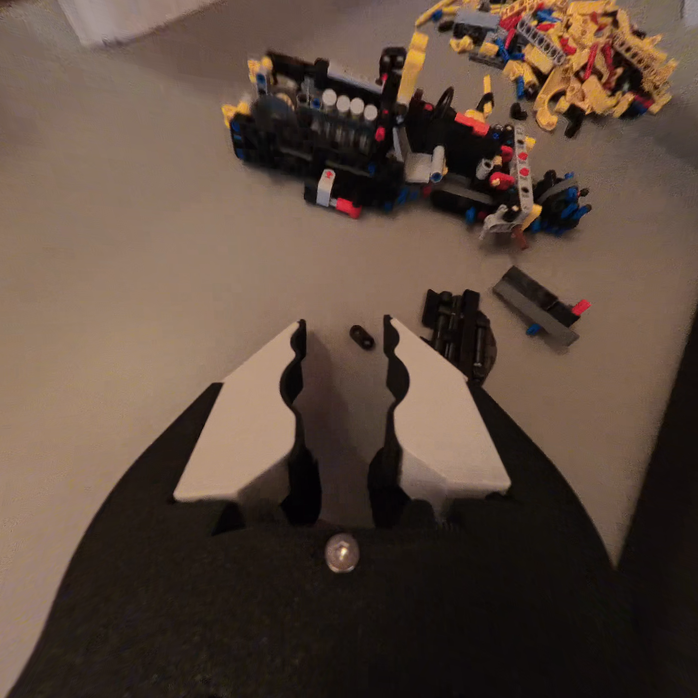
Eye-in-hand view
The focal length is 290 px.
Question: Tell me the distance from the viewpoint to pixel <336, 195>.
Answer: 7.3 inches

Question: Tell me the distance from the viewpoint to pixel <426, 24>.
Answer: 10.6 inches

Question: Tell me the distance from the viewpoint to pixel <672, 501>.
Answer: 6.1 inches

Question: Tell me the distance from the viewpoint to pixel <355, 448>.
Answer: 5.8 inches

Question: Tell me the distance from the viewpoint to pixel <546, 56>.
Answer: 9.9 inches

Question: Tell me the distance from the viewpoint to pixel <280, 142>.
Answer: 6.7 inches

